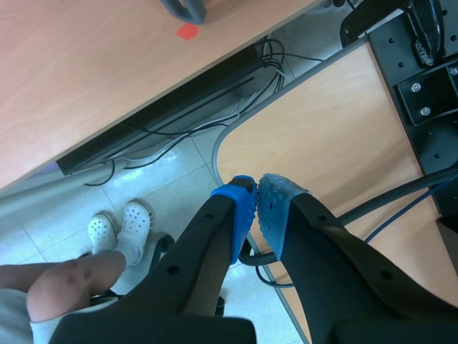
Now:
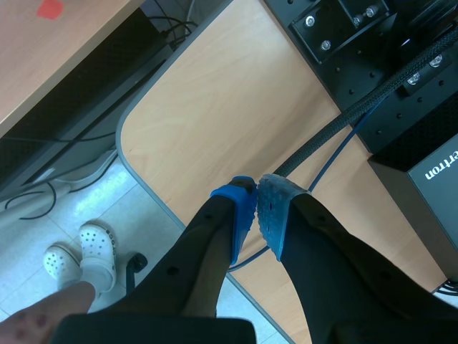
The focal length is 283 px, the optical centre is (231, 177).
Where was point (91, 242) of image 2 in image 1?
[133, 219]
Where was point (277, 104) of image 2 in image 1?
[363, 152]
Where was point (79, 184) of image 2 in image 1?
[134, 163]
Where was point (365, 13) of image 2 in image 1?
out of view
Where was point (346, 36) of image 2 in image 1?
[447, 107]
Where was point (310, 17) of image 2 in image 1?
[417, 84]
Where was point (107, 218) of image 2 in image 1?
[151, 199]
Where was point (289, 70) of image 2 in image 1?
[383, 124]
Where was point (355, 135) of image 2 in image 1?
[430, 196]
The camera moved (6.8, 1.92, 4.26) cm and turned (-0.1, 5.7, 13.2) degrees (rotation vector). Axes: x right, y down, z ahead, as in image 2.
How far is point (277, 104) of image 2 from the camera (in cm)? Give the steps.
In image 1: (363, 152)
Lens distortion: small
Corrected for the turn = (363, 152) rotated by (0.1, -5.7, -13.2) degrees = (322, 127)
Parallax in x = 322 − 277 = 45 px
Pixels from centre = 322 − 231 = 91 px
Depth = (focal length × move right − pixels from centre × move ahead) ÷ parallax = (283 × 6.8 − 91 × 4.26) ÷ 45 = (1924.4 − 387.66) ÷ 45 = 1536.74 ÷ 45 = 34.1 cm
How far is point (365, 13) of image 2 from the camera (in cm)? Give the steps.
In image 1: out of view, so can't triangulate
Estimated depth ≈ 27.8 cm
